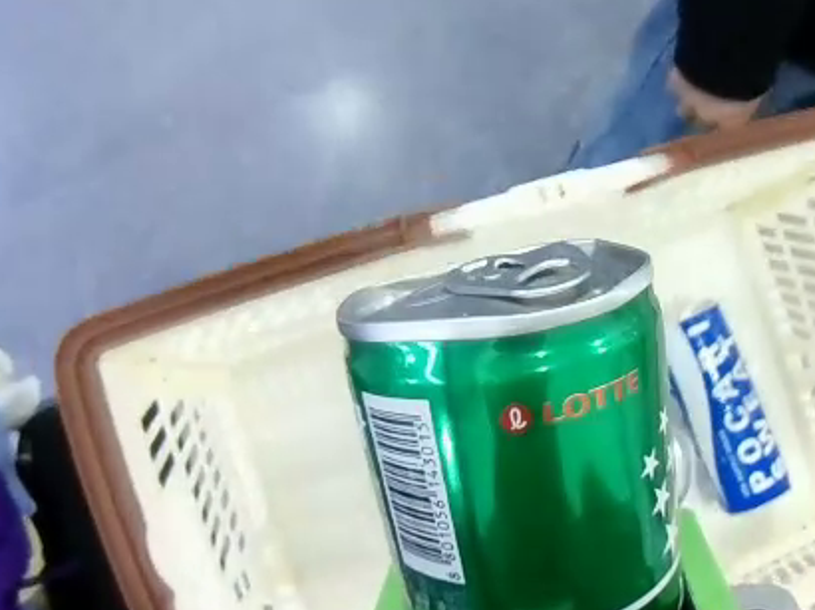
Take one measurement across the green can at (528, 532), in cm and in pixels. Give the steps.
Real size ≈ 4.5 cm
Edges: (395, 558), (675, 505)
Size in pixels = √((675 − 395)² + (558 − 505)²) = 285 px
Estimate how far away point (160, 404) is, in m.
0.294
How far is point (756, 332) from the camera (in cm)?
47.8
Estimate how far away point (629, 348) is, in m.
0.097
